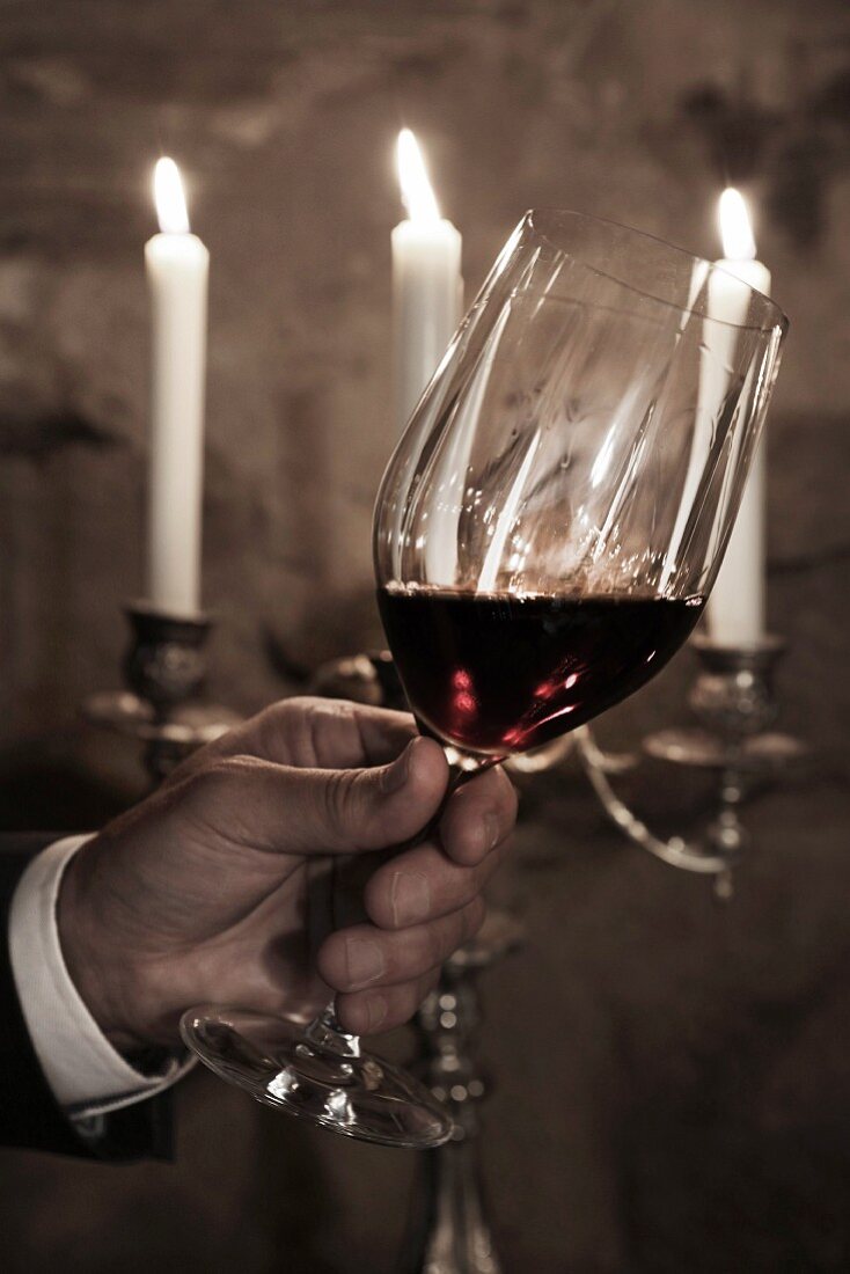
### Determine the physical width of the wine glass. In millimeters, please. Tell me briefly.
Around 82 millimetres across.

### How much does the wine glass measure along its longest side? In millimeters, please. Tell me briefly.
I'd guess 229 millimetres.

